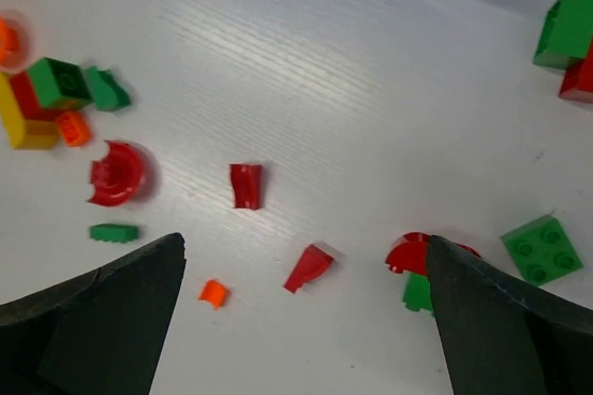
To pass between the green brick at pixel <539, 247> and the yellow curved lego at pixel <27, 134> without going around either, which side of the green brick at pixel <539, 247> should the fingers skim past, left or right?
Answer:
left
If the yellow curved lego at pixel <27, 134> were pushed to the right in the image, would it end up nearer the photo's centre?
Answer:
yes
